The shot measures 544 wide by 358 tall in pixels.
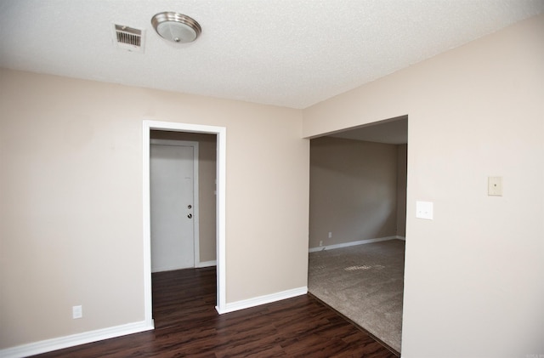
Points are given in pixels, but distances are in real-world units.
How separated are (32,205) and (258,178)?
212 cm

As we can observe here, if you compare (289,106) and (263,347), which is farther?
(289,106)

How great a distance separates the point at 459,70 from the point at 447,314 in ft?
5.51

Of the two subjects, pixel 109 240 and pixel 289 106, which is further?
pixel 289 106

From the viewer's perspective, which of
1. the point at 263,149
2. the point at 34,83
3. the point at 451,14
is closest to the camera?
the point at 451,14

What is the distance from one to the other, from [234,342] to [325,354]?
33.3 inches

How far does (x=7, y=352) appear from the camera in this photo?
81.5 inches

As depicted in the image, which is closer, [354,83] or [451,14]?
[451,14]

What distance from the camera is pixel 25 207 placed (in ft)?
6.93

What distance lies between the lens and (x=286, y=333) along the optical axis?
98.1 inches

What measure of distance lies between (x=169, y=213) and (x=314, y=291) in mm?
2556

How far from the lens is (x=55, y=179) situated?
221 centimetres

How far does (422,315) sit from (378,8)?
2103 millimetres

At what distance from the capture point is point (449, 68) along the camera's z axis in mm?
1728

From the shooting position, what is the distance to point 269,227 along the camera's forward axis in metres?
3.14

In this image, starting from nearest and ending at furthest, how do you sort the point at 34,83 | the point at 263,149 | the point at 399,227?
the point at 34,83 → the point at 263,149 → the point at 399,227

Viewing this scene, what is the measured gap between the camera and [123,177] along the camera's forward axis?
7.98 ft

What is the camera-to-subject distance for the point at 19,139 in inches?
82.5

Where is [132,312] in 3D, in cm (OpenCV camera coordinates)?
(-140, 133, 248)

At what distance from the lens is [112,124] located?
7.81ft

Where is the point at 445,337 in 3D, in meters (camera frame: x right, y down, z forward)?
(1.22, 1.11, 1.74)

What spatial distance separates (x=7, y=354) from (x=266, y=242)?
8.11ft

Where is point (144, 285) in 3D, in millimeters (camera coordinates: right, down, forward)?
(-1290, 1079, 2523)
